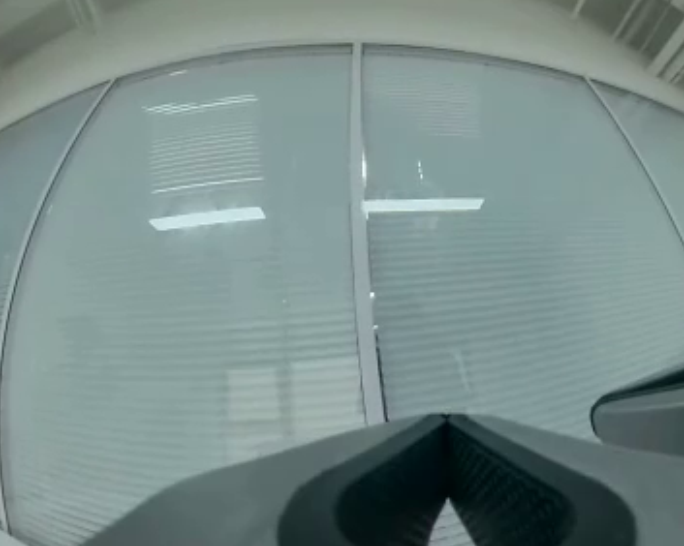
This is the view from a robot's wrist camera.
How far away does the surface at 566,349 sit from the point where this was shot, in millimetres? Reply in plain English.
The surface at 566,349 has a depth from the camera of 482 mm.
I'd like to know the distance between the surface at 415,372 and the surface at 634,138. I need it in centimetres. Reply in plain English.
The surface at 634,138 lies at a distance from the surface at 415,372 of about 125.1 cm.
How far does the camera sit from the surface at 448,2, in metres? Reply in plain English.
The z-distance from the camera to the surface at 448,2 is 1.136 m.
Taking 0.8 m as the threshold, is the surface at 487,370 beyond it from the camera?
no
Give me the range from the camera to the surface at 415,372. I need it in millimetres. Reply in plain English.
Looking through the camera, the surface at 415,372 is about 514 mm away.
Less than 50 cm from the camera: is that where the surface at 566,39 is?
no
